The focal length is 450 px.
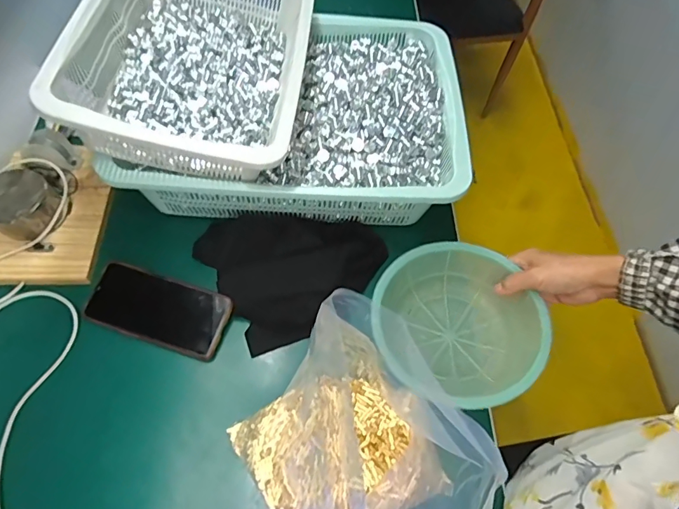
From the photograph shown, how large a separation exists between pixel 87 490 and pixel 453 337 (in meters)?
0.423

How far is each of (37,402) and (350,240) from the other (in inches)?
14.96

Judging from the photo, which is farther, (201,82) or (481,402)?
(201,82)

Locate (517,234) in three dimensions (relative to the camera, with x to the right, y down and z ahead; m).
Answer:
(0.710, -0.079, 1.775)

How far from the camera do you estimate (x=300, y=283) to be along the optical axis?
0.524 meters

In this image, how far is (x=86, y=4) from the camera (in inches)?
18.56

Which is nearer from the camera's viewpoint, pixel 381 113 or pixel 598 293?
pixel 598 293

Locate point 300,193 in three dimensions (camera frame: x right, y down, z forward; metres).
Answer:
(-0.043, -0.068, 0.497)

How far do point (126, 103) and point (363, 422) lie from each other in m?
0.451

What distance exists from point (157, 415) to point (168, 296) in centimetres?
13.6

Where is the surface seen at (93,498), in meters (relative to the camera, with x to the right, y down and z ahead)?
(-0.243, 0.242, 0.441)

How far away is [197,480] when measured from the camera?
0.463 meters

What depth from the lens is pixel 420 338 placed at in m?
0.538

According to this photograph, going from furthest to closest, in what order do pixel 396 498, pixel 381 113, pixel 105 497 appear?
pixel 381 113
pixel 105 497
pixel 396 498

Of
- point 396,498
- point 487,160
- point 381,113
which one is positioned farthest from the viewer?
point 487,160

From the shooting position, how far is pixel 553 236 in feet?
5.666

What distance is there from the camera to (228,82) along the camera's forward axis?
57.9cm

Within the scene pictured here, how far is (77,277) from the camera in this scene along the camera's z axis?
1.776 ft

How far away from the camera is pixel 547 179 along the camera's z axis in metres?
1.743

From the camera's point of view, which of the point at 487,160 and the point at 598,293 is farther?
the point at 487,160

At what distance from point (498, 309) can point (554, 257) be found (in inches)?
3.78

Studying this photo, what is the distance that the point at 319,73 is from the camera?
2.004 feet

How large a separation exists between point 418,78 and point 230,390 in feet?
1.535
